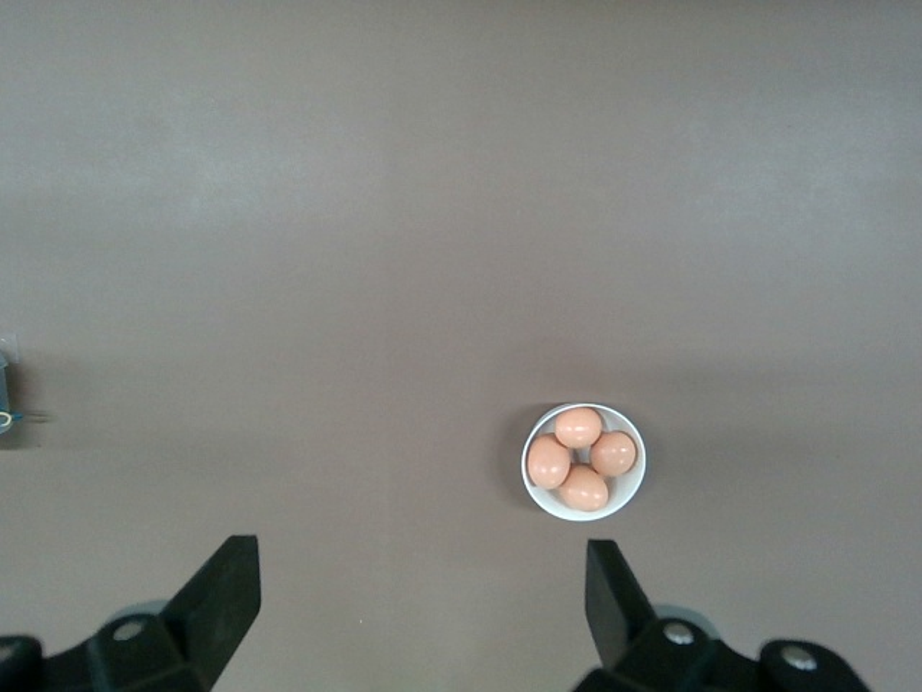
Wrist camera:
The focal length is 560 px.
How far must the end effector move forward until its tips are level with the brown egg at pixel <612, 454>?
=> 0.359 m
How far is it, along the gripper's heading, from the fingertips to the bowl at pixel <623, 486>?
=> 0.369 m
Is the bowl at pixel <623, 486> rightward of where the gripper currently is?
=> Yes
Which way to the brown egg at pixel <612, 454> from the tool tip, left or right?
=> Right
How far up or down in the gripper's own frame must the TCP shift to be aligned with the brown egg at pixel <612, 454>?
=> Down: 0.084 m
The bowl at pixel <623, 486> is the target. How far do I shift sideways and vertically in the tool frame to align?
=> Right: 0.170 m, down: 0.119 m
